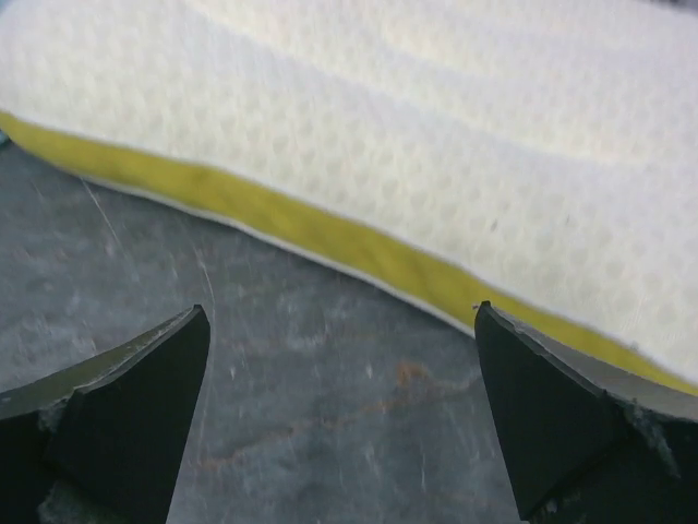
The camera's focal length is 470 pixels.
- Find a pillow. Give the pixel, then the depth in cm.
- (498, 153), 25.2 centimetres
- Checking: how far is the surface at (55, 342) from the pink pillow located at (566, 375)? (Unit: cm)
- I can't tell, because I don't see any pink pillow.
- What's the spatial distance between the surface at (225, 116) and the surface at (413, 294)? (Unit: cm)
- 13.6 centimetres.
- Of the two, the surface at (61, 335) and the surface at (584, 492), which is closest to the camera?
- The surface at (584, 492).
